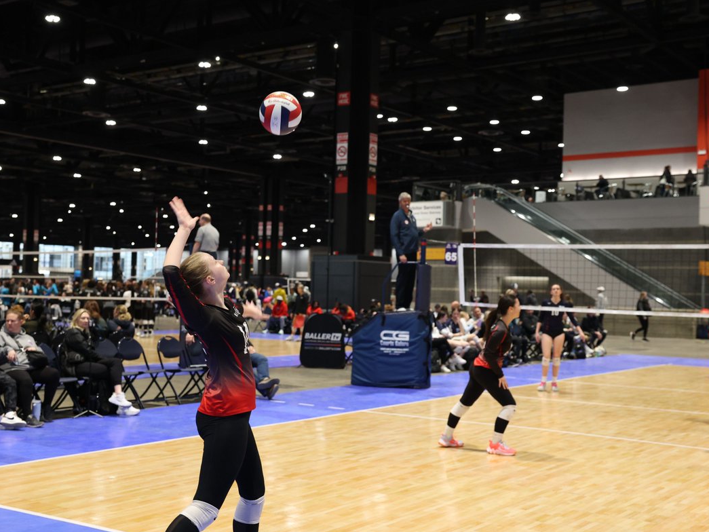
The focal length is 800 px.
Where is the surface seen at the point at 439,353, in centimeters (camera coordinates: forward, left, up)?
(1553, -165, -170)

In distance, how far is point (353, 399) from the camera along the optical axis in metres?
11.3

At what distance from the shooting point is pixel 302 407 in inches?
409

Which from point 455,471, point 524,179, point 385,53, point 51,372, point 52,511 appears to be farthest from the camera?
point 524,179

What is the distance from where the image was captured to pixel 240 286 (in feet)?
114

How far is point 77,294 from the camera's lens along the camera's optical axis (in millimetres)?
22351

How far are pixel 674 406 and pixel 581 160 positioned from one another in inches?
668

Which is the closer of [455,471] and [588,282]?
[455,471]

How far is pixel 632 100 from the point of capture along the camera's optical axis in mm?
25868

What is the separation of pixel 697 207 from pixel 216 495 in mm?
24058

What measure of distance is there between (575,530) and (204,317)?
299cm

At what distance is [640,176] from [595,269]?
3.45 m

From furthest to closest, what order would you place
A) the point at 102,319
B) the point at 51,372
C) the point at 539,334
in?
the point at 102,319 → the point at 539,334 → the point at 51,372

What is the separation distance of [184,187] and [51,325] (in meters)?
31.7

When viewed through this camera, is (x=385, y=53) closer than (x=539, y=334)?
No

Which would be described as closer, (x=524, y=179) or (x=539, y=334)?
(x=539, y=334)

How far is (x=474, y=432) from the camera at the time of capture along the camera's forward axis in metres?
8.78

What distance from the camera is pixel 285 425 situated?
8.96 metres

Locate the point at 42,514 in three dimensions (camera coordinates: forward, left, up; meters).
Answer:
(5.27, 2.04, -1.62)

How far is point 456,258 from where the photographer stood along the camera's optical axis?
59.1 feet

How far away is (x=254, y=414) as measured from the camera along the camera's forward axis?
9669 mm

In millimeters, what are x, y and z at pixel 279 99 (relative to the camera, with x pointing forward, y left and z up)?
(8952, 835, 1864)

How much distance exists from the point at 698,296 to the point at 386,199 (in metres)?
25.2
